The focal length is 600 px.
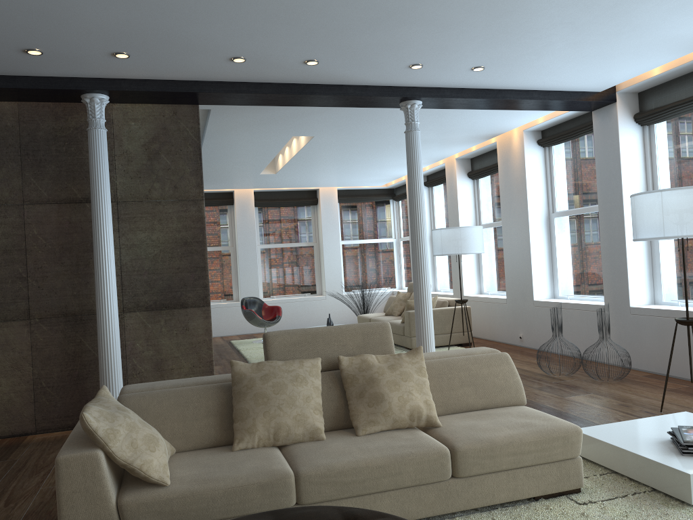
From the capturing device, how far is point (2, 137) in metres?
5.20

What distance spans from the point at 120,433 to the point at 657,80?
6.03 m

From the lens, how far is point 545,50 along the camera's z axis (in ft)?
16.5

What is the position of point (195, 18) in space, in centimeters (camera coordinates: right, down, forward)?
(-100, -160, 398)

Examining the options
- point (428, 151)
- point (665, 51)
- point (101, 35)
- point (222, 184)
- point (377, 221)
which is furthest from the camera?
point (377, 221)

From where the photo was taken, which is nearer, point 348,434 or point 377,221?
point 348,434

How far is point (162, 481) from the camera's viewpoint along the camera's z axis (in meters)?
2.63

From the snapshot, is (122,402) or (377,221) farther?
(377,221)

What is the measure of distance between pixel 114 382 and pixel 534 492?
357cm

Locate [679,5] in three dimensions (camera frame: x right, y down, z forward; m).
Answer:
(2.35, -1.80, 4.24)

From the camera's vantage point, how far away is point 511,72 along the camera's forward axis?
557cm

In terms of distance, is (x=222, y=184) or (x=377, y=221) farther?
(x=377, y=221)

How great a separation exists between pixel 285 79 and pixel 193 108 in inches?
37.9

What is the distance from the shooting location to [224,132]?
285 inches

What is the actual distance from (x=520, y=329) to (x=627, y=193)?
8.89ft

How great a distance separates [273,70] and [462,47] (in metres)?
1.58

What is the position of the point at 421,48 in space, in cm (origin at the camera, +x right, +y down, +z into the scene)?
(60, -169, 479)

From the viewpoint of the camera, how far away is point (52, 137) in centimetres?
531

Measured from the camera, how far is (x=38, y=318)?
5247 mm

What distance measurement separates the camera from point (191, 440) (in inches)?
123

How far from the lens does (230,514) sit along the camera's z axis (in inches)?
105

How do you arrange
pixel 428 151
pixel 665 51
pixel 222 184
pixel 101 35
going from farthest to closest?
pixel 222 184
pixel 428 151
pixel 665 51
pixel 101 35

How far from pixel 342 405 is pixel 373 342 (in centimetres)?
43
